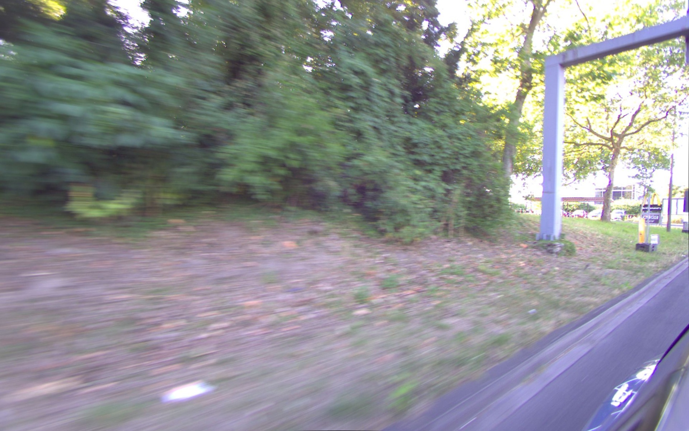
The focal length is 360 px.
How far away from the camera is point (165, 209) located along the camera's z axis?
17.9ft

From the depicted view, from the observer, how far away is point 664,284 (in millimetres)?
7789

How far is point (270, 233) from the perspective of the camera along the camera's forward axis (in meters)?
5.73

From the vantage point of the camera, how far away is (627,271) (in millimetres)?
8384

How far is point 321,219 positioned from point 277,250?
166cm

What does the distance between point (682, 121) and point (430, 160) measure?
25.3 meters

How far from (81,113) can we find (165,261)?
1.82 m

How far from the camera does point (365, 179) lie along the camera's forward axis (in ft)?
26.2

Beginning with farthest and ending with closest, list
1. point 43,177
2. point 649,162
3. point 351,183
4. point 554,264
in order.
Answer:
point 649,162, point 554,264, point 351,183, point 43,177

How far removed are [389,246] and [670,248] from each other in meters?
13.3

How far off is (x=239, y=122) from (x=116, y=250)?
231 centimetres

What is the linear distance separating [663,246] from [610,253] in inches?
207

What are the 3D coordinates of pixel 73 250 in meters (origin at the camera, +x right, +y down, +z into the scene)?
(-3.12, 0.44, 4.16)

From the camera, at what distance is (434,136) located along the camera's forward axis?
937 centimetres

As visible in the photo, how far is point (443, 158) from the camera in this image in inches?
365

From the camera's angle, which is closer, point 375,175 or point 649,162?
point 375,175

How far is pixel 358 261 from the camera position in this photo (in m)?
6.00

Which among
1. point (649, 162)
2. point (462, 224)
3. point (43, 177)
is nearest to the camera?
point (43, 177)

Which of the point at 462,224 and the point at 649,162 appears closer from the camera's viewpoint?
the point at 462,224

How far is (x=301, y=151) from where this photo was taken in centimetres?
652

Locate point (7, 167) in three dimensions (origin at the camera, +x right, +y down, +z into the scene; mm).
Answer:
(-3536, -443, 3791)

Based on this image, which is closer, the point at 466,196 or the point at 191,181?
the point at 191,181

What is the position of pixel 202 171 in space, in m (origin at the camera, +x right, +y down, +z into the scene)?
(-2.26, -0.62, 5.84)
